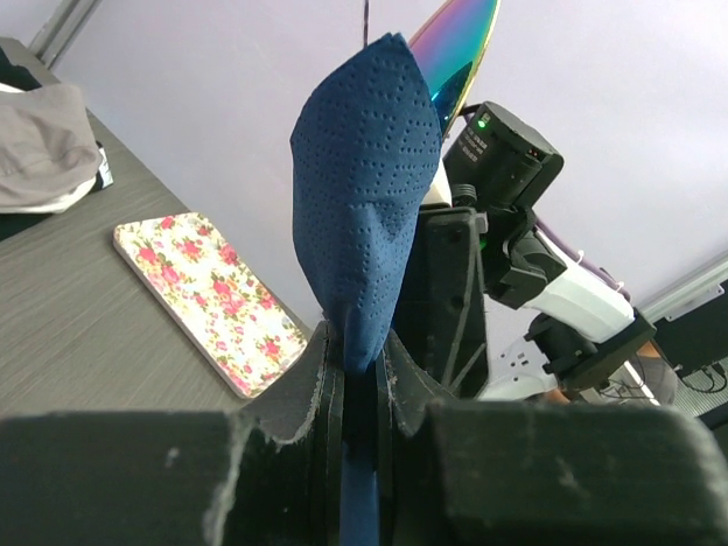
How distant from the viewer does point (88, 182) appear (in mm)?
539

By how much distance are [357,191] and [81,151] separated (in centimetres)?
56.0

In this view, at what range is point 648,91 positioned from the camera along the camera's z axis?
688 millimetres

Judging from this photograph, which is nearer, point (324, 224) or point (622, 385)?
point (324, 224)

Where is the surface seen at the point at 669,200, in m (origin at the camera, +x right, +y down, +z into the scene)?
(0.503, -0.120, 0.744)

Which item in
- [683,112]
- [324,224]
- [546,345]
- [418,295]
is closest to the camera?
[324,224]

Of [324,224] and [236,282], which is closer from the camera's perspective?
[324,224]

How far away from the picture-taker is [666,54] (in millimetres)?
667

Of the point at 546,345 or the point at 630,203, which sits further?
the point at 630,203

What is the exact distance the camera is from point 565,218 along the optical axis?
77.6 cm

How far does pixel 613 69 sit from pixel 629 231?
0.26m

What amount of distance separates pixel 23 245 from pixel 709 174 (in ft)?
3.15

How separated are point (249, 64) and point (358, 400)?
75.3cm

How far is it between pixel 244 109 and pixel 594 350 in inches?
25.08

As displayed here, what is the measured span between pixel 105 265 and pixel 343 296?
0.56m

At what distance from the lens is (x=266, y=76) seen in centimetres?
74.3

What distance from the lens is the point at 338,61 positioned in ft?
2.37

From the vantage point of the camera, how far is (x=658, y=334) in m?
0.94

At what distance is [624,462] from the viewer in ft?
0.10

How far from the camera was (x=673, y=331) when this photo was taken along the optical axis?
0.93 m

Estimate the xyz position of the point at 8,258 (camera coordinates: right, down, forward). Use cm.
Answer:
(-36.8, -1.5, 47.3)

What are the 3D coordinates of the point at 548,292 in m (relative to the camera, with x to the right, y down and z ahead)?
(0.163, 0.017, 0.401)

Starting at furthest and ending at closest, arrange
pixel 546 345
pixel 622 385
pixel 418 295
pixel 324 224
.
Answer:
1. pixel 622 385
2. pixel 546 345
3. pixel 418 295
4. pixel 324 224
